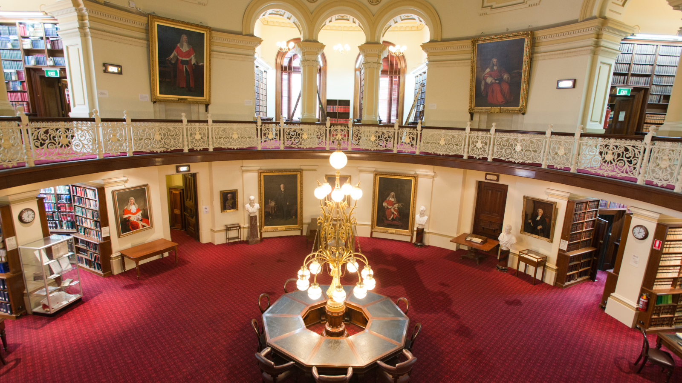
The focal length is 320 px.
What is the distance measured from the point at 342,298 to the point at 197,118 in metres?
7.48

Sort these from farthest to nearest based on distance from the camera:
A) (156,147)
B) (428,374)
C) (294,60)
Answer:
(294,60), (156,147), (428,374)

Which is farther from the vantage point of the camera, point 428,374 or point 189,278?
point 189,278

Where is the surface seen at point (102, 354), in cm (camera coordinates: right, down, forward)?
(-389, 266, 530)

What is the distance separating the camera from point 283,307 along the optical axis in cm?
567

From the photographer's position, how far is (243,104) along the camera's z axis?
1015 cm

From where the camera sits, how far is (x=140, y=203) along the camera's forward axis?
8.42m

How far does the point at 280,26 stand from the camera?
49.1 ft

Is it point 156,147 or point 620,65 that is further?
point 620,65

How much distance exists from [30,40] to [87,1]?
314cm

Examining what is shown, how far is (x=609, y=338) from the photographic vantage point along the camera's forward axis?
237 inches

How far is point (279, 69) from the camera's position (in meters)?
15.5

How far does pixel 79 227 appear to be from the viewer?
325 inches

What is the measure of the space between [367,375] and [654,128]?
5.82 m

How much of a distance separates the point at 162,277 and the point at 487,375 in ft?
23.9

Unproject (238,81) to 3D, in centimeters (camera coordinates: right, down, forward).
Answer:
(-315, -339, 995)

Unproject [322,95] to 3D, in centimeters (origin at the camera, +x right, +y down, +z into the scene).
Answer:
(-87, -460, 1562)

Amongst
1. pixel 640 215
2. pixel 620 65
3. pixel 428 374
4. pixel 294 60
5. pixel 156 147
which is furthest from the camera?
pixel 294 60

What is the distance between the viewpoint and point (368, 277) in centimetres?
456

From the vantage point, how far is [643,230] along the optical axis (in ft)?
20.3

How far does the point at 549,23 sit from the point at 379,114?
870 cm

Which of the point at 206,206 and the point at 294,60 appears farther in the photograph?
the point at 294,60

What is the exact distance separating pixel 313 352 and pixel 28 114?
421 inches
